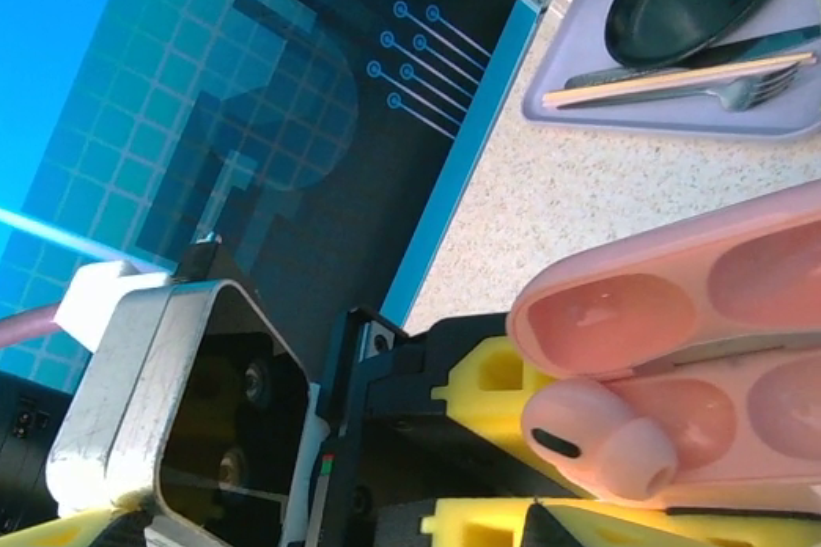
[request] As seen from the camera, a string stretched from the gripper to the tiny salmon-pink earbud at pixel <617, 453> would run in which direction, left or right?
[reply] right
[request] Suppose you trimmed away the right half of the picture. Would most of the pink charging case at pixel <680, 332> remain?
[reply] no
